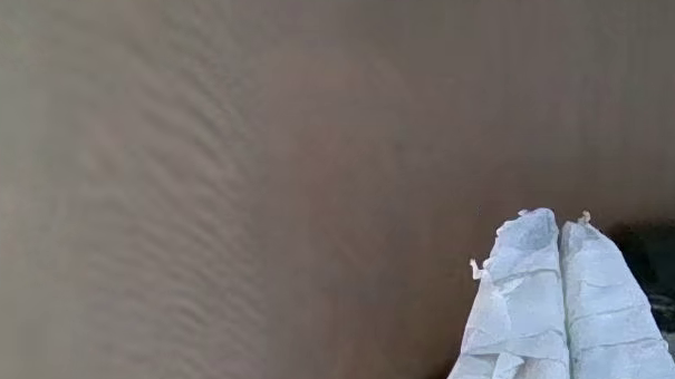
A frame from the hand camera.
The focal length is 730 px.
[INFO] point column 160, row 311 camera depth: 66.3 cm
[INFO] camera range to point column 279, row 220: 65.5 cm
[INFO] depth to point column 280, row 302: 67.4 cm
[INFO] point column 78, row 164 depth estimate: 61.4 cm
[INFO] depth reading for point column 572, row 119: 66.1 cm
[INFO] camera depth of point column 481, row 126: 65.2 cm
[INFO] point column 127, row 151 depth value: 61.9 cm
